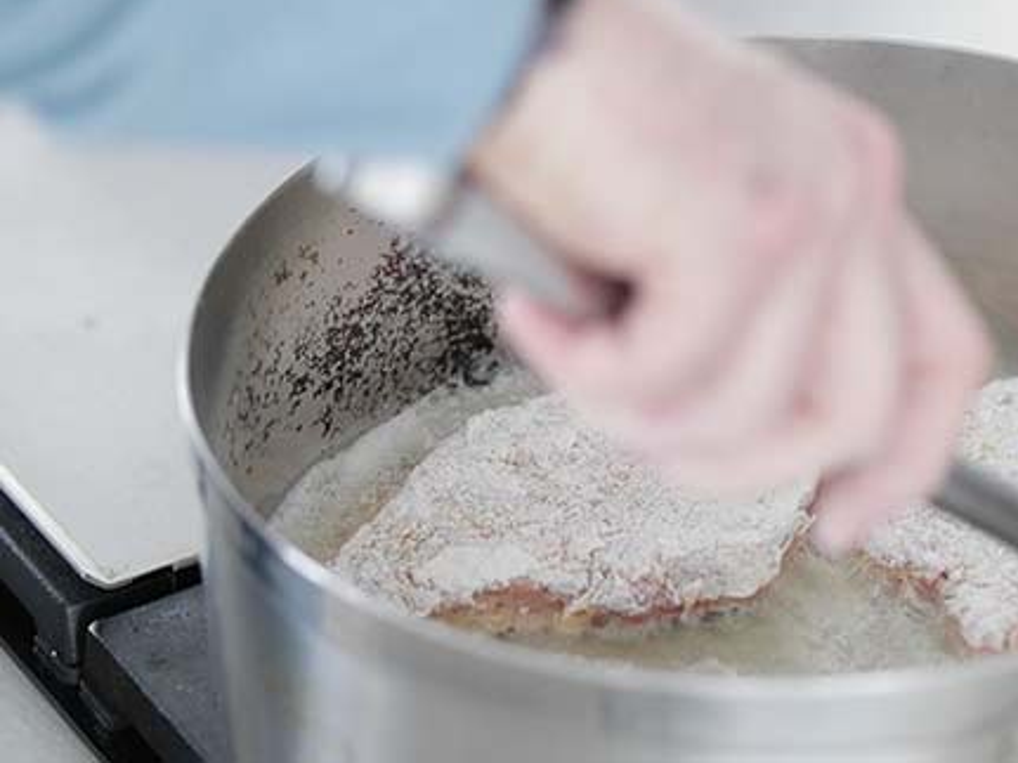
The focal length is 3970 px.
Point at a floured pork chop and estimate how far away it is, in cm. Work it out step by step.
Location: (560, 532)
Opposite edges: (362, 527), (792, 542)
Span in pixels = √((792 - 362)² + (542 - 527)²) = 430 px
Actual span ≈ 10.9 cm
Depth = focal length × actual span / span in pixels = 3970 × 10.9 / 430 = 100.6 cm
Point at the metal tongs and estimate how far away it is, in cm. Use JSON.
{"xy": [967, 490], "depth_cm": 83.4}
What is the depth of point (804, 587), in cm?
101.6
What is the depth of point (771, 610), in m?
1.01
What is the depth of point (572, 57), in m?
0.70
